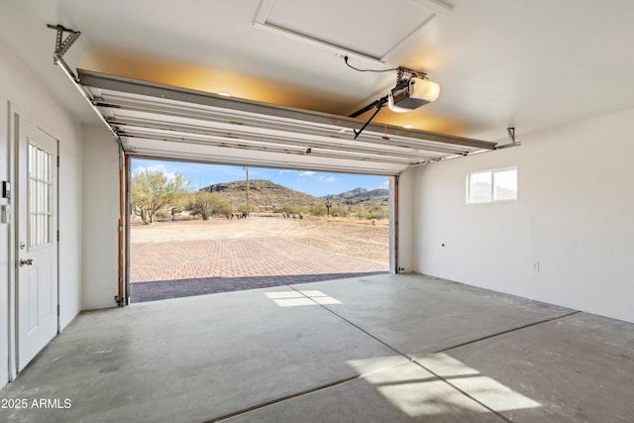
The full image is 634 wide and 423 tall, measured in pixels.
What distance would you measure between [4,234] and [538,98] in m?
5.30

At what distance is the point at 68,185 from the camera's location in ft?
11.3

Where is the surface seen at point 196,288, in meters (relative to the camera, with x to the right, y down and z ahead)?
(-2.26, 1.45, 5.24)

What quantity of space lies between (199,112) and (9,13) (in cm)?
134

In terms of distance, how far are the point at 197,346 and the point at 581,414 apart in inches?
125

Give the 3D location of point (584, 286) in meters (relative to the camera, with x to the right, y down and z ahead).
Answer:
(3.77, 1.06, 3.92)

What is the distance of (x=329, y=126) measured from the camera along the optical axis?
3.36 meters

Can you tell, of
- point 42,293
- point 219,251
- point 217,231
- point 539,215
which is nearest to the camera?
point 42,293

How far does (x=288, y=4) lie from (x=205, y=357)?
2974 mm

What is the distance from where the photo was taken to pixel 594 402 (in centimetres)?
201

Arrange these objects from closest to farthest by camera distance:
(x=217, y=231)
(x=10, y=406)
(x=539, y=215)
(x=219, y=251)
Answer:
(x=10, y=406), (x=539, y=215), (x=219, y=251), (x=217, y=231)

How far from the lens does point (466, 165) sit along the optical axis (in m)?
5.58

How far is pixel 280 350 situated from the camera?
9.16 feet

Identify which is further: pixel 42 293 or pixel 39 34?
pixel 42 293

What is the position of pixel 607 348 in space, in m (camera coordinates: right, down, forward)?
(2.95, 1.39, 2.83)

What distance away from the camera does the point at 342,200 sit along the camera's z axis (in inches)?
637

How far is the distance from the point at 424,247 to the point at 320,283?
8.68 ft

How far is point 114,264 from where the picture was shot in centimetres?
407

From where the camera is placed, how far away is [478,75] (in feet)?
8.88

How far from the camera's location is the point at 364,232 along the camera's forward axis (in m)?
13.1

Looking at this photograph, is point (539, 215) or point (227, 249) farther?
point (227, 249)

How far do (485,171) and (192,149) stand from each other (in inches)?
204
